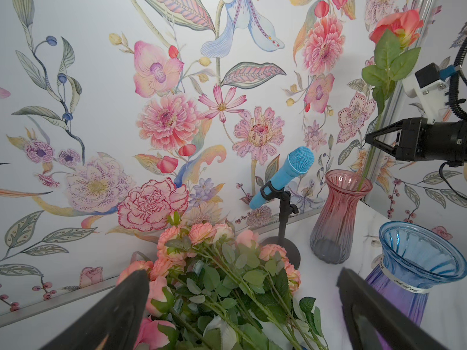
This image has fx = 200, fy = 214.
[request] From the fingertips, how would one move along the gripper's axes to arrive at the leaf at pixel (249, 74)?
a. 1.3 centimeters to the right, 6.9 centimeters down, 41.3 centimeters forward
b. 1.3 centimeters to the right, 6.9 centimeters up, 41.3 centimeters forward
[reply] b
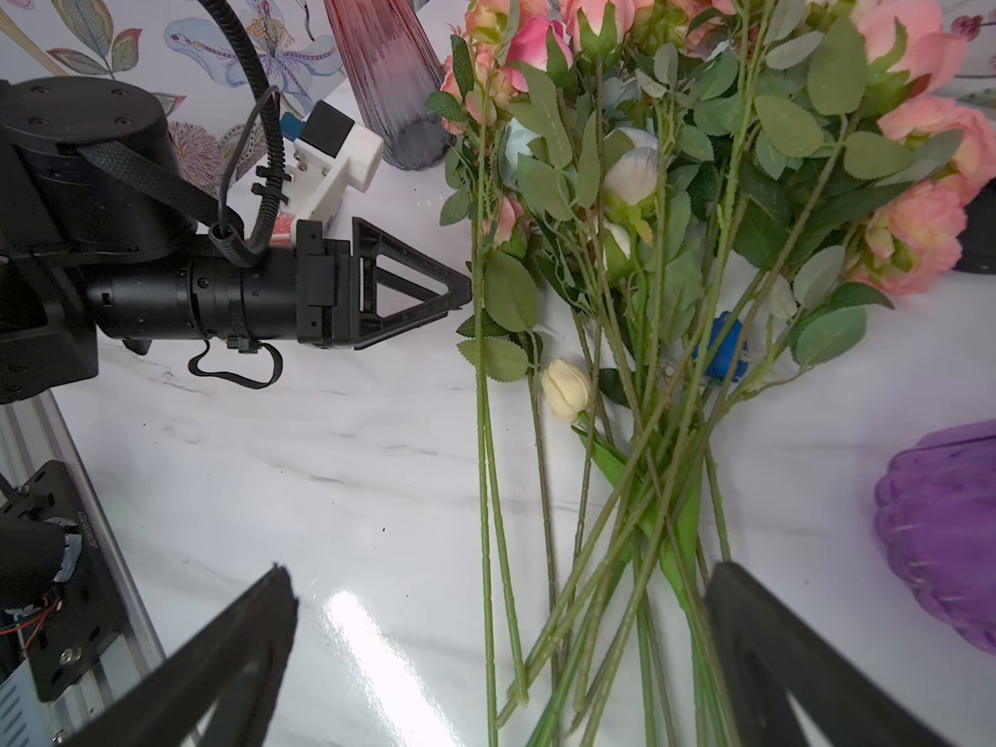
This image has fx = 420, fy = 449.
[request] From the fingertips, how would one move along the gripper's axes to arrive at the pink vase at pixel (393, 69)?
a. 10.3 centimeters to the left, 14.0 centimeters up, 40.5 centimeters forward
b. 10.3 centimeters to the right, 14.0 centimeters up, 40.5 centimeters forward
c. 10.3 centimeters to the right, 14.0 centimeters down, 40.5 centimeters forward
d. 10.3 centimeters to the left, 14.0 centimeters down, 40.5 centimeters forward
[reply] a
